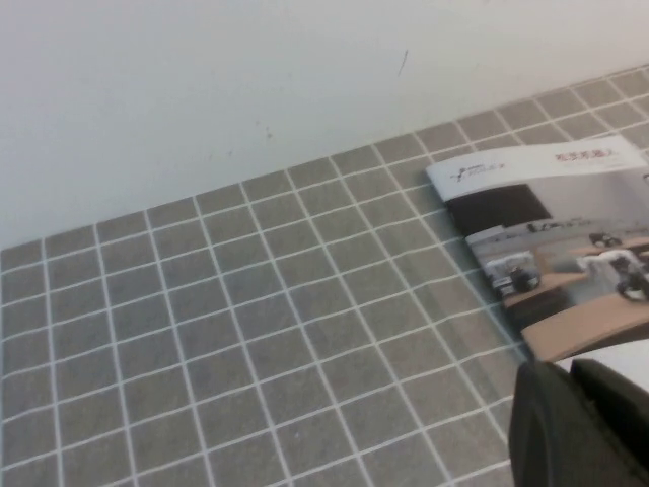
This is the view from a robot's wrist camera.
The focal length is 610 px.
The surface at (549, 322) sits 468 millimetres from the camera.
From the surface at (223, 304) to the surface at (182, 224) it is 115 millimetres.
The surface at (182, 224) sits 598 millimetres from the camera.
Going straight from the surface at (549, 322) to the surface at (386, 397) covers 137 millimetres.
The surface at (223, 304) sits 525 millimetres from the camera.
Relative to the camera, the surface at (386, 397) sits at a depth of 451 millimetres.
